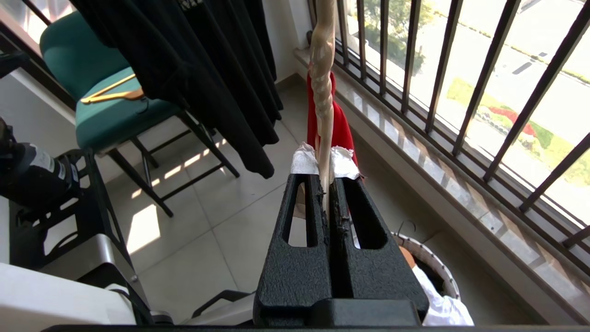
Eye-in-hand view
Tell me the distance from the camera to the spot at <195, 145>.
6.2 ft
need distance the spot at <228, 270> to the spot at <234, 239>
0.5 ft
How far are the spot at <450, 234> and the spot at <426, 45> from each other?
2.4 ft
